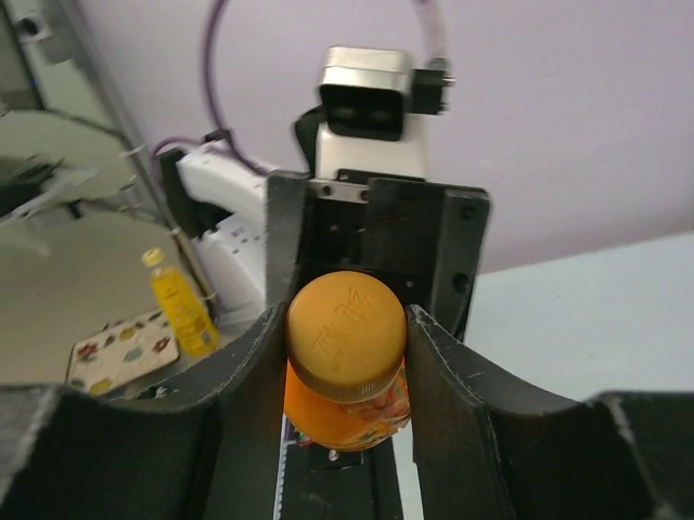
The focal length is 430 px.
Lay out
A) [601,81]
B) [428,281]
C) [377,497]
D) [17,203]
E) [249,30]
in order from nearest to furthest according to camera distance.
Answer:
[428,281]
[377,497]
[17,203]
[249,30]
[601,81]

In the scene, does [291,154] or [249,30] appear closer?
[249,30]

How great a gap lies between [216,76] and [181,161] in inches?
10.98

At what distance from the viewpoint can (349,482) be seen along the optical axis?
0.537 m

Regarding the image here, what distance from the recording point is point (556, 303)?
723 mm

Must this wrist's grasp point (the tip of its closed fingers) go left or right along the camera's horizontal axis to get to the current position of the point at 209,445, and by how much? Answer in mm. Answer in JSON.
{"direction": "left", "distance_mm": 20}

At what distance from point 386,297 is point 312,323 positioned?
0.080 feet

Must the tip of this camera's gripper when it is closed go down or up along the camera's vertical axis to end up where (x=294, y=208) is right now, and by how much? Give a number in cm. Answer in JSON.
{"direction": "up", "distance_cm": 4.4}

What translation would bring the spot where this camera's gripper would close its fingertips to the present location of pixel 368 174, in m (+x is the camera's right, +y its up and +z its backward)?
(0.010, 0.062, -0.071)

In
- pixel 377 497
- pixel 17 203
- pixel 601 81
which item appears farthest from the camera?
pixel 601 81

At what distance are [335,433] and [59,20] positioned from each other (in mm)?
708

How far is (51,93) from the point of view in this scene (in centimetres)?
64.7

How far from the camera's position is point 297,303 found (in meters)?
0.133

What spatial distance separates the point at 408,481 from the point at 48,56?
30.04 inches

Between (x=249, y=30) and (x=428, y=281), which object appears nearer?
(x=428, y=281)

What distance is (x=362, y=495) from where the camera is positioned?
52.1cm

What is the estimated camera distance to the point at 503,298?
76.2 centimetres

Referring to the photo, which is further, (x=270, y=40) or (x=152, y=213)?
(x=152, y=213)

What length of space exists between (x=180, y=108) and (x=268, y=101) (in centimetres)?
14.5

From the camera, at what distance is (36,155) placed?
2.292 feet

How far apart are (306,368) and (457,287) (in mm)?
96

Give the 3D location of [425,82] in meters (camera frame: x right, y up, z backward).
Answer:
(0.034, 0.082, -0.192)

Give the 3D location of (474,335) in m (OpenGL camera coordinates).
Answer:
(0.204, -0.121, -0.705)

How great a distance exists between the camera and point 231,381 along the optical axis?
0.262 ft

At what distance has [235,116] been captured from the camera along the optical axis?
0.708 meters

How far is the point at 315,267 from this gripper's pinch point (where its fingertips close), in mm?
75

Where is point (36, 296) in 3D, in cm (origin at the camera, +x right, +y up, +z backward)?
(-67.5, -7.2, -89.6)
